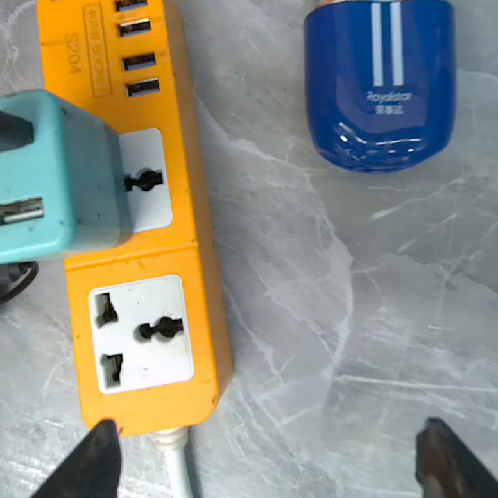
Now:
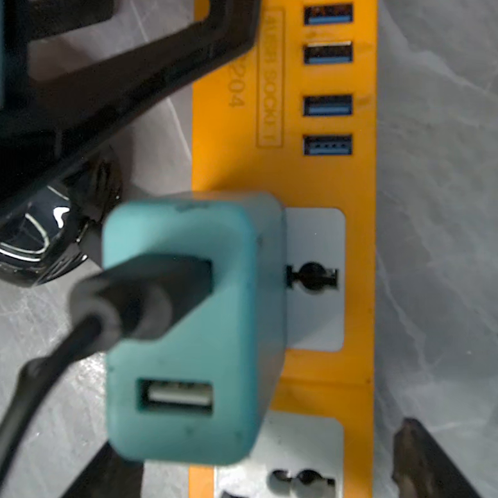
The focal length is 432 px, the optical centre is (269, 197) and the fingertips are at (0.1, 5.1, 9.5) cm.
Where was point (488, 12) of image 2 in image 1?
[278, 107]
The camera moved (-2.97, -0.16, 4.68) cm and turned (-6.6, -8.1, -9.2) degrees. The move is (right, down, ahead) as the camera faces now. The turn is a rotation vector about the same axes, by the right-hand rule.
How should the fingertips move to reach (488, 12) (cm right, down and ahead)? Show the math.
Match in image 1: (278, 107)
Lens distortion: small
With the camera's turn undone = (278, 107) rotated by (6.6, 8.1, 9.2) degrees = (360, 60)
Disparity in x = 360 - 488 = -128 px
Pixels from centre = 360 - 269 = 91 px
Depth = (focal length * move right - pixels from centre * move ahead) / disparity = (432 * (-2.97) - 91 * 4.68) / (-128) = (-1283.04 - 425.88) / (-128) = -1708.92 / (-128) = 13.4 cm
Right of the camera ≈ 6.8 cm
Down from the camera ≈ -5.4 cm
From the fingertips = (right, down, depth) - fingertips = (6.8, -5.4, 13.4) - (0.1, 5.1, 9.5) = (6.7, -10.5, 3.9) cm
Between the fingers? no
